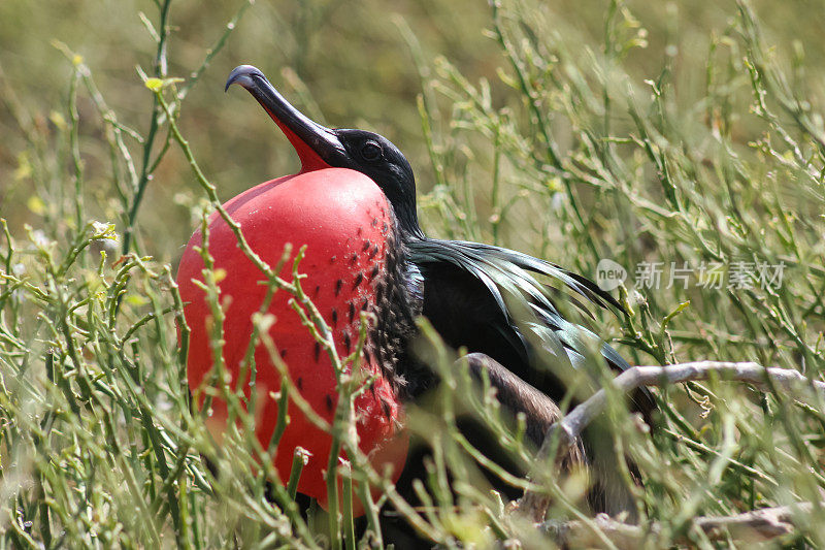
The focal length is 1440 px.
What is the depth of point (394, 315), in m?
1.016
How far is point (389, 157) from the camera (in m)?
1.125
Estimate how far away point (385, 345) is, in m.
1.002
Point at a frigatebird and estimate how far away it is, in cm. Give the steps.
Pixel: (458, 282)
Edges: (235, 68), (606, 505)
Size in the image = √((606 − 235)² + (505 − 68)²) = 573 px
True size ≈ 42.0 cm
Distance from the camera = focal length × true size ÷ size in the image = 1440 × 42.0 ÷ 573 = 105.5 cm
